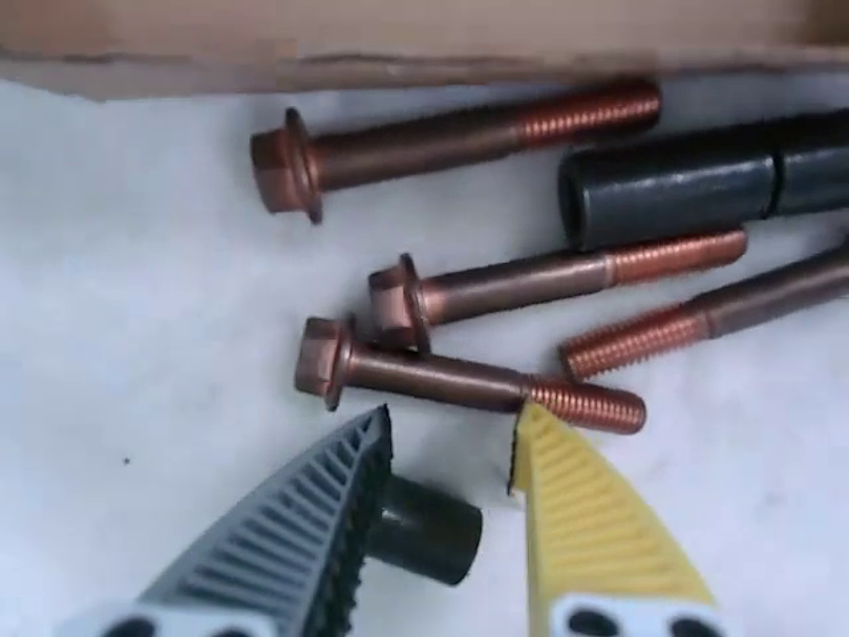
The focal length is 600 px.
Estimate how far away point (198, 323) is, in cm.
13.3
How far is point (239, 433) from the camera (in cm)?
14.0
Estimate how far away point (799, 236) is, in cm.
13.6
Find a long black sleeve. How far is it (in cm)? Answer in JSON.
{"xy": [702, 193], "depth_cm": 11.8}
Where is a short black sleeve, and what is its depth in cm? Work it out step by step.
Position in the image: (425, 532)
Edge pixels: (413, 573), (441, 490)
Size in pixels = sqrt((441 - 413)^2 + (573 - 490)^2) = 88 px
Real size ≈ 1.9 cm
Depth = focal length * real size / size in pixels = 600 * 1.9 / 88 = 13.0 cm
